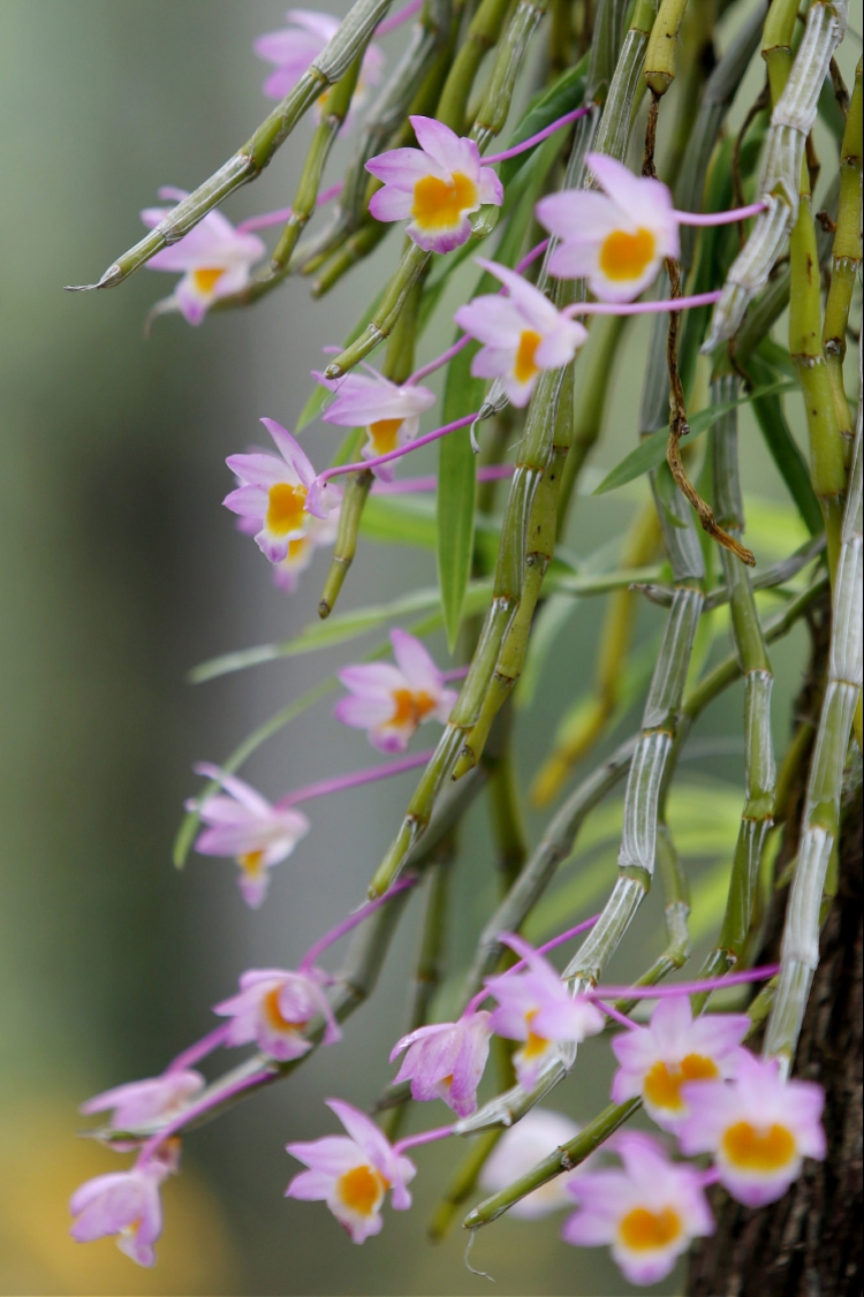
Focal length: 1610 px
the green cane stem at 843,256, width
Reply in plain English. About 0.007 meters, judging by the image.
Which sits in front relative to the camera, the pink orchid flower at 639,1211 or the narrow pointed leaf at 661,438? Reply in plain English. Looks like the pink orchid flower.
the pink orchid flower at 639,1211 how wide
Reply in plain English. Around 0.032 meters, I'd say.
